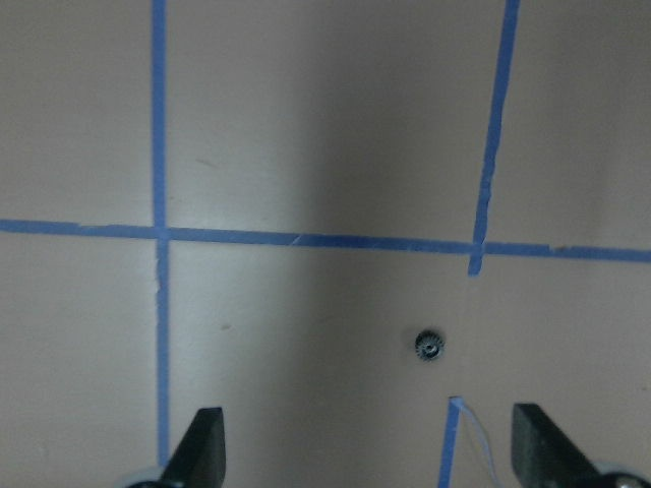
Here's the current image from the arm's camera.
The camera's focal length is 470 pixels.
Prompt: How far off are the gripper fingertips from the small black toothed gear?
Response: Around 21cm to the small black toothed gear.

